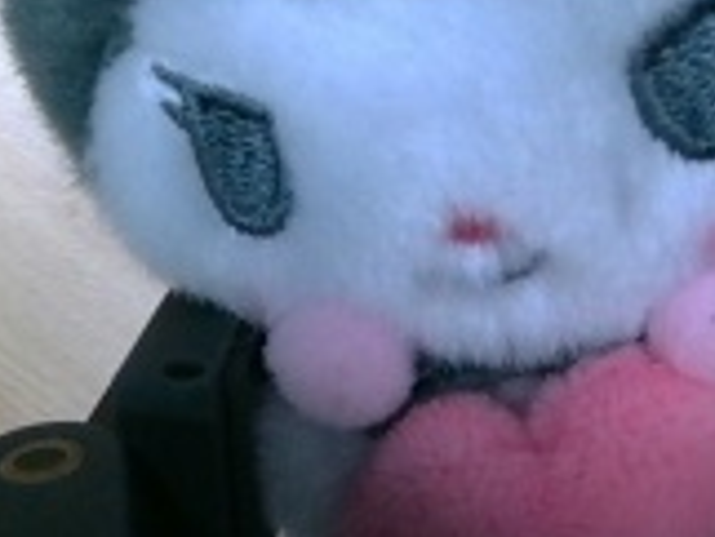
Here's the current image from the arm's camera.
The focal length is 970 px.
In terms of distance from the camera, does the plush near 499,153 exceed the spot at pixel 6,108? No
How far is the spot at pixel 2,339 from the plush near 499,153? 16.4 cm
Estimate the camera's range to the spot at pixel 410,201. 6.1 cm
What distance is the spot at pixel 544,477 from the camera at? 6.4 cm
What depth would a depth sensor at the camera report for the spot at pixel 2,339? 20.1 cm
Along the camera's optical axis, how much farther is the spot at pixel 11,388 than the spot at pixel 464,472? 13.7 cm
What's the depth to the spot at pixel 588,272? 6.4 cm
